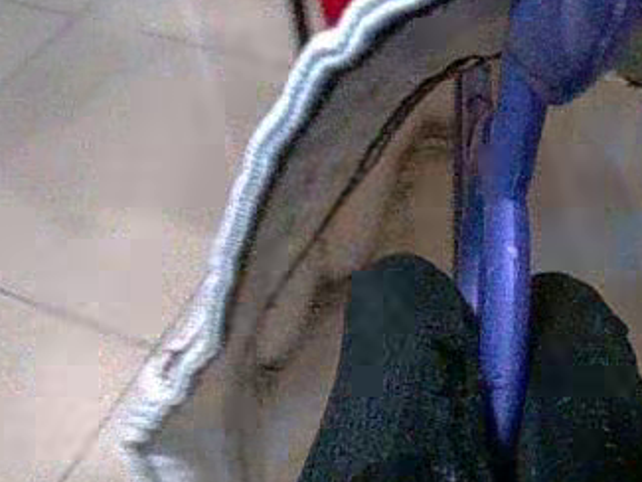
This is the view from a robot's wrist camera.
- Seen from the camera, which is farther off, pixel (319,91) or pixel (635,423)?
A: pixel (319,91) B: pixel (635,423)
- A: pixel (319,91)
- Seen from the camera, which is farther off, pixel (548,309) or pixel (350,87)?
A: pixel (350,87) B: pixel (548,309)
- A: pixel (350,87)
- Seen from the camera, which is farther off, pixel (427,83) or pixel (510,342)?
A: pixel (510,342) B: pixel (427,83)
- B: pixel (427,83)
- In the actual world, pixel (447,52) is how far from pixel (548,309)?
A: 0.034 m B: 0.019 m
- A: 0.034 m
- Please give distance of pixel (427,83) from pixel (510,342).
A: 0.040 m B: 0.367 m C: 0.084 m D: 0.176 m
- A: 0.040 m
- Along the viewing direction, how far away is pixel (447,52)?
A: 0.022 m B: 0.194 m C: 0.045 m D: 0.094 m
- D: 0.094 m
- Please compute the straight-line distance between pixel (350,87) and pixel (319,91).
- 0.004 m
